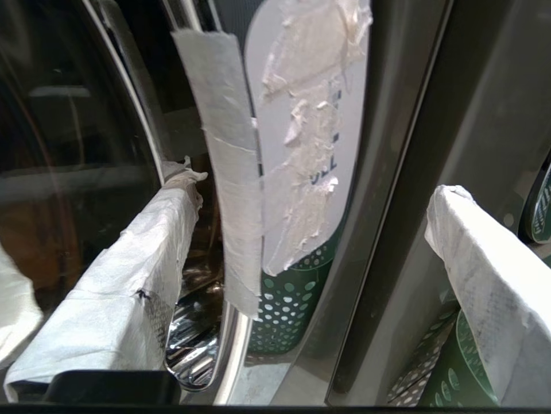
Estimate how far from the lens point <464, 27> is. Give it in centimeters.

I'd say 17.0cm.

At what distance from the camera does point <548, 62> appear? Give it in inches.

Somewhere near 7.8in.

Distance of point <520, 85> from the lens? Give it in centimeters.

Depth: 20.1cm.

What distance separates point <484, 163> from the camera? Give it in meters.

About 0.237m.

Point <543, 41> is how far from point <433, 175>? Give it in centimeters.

I get 8.5cm.

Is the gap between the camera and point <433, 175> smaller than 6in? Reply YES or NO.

NO

